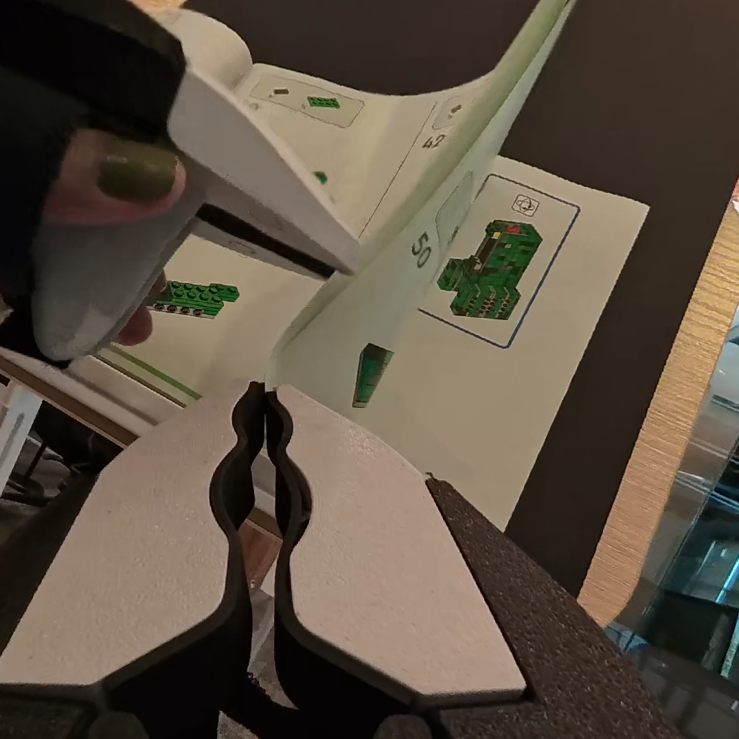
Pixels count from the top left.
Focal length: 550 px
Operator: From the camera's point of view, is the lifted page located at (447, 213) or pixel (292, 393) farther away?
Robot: lifted page located at (447, 213)
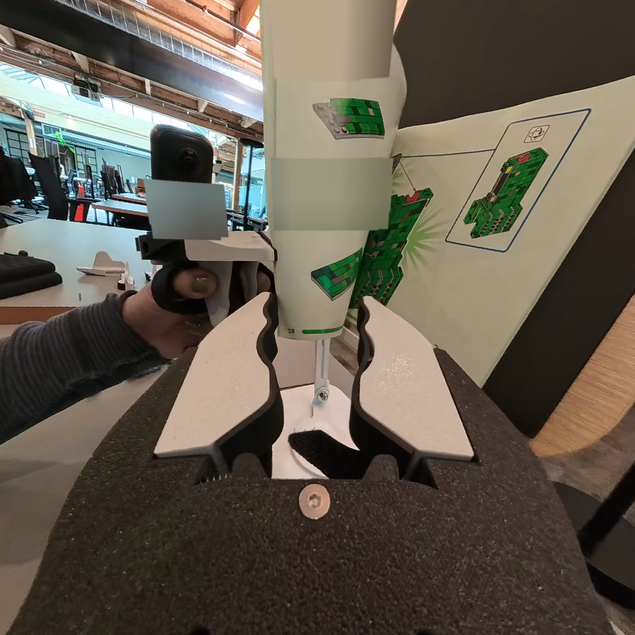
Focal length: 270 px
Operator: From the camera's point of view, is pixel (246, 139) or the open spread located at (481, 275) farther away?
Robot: pixel (246, 139)
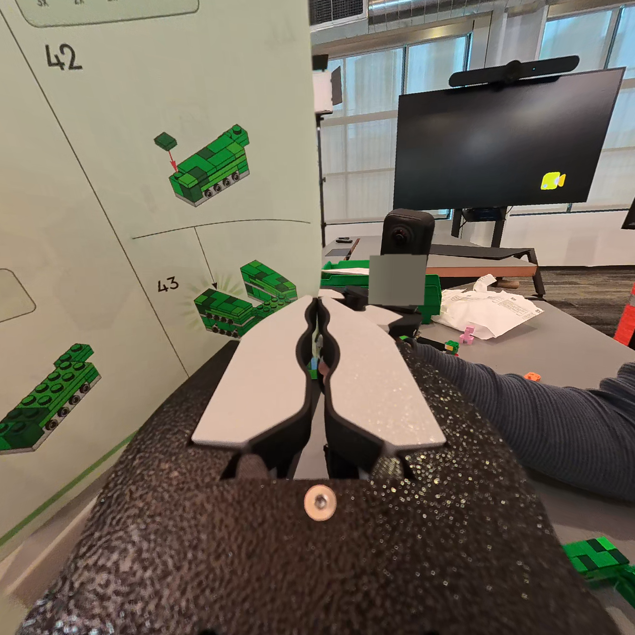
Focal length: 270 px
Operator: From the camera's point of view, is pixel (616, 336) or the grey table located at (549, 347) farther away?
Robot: pixel (616, 336)
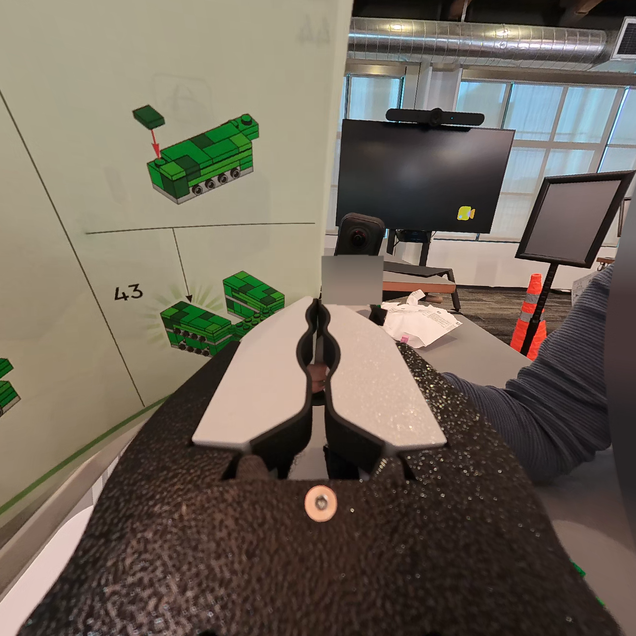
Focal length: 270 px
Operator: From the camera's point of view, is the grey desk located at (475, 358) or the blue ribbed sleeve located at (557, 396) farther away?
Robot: grey desk
